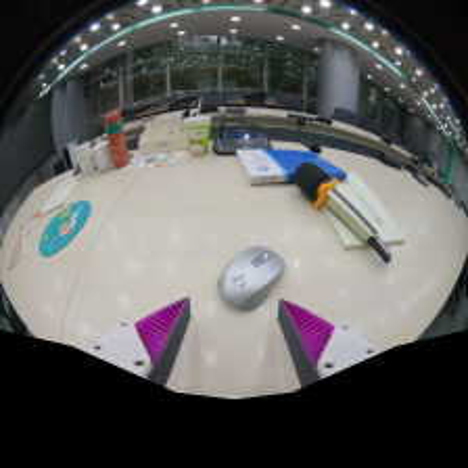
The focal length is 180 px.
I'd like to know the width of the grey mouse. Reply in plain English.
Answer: For the grey mouse, the width is 2 inches.
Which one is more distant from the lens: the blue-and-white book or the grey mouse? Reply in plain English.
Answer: Looking at the blue-and-white book and the grey mouse, the one further back is the blue-and-white book.
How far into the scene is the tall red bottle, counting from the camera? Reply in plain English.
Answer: The tall red bottle appears at a camera distance of 17 inches.
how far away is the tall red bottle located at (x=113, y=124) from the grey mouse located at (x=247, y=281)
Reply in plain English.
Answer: The Euclidean distance from the grey mouse located at (x=247, y=281) to the tall red bottle located at (x=113, y=124) measures 26 inches.
